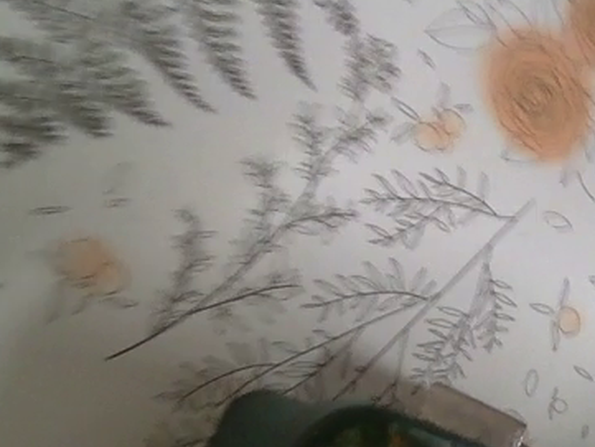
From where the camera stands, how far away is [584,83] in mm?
222

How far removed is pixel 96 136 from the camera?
173 millimetres

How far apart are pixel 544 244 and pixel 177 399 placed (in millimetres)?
126

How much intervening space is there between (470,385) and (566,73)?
0.115 meters

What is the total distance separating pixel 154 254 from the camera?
17.1cm

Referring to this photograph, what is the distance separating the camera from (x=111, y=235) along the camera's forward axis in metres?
0.169

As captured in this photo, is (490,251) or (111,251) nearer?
(111,251)

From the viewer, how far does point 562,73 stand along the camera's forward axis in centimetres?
22.0

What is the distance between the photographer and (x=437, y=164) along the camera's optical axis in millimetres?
200

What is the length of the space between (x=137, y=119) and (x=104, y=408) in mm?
74

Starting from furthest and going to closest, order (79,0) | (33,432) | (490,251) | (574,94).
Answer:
(574,94) → (490,251) → (79,0) → (33,432)

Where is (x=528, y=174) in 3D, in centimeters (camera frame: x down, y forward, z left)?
(-1.7, 20.9, -7.7)

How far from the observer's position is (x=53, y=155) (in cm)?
16.9

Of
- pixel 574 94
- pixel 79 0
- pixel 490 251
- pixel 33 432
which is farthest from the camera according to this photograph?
pixel 574 94

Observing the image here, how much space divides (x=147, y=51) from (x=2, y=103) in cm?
3.8

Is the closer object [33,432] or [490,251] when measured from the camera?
[33,432]

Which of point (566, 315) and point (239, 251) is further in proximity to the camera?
point (566, 315)

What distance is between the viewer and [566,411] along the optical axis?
199 mm

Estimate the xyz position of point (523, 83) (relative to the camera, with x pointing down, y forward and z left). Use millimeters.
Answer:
(-48, 215, -77)

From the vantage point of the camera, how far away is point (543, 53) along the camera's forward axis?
0.219 m

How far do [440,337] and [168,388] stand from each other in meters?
0.080

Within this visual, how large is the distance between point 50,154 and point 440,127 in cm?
11.2

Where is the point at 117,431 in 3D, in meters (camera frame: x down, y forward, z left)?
(0.051, 0.162, 0.044)
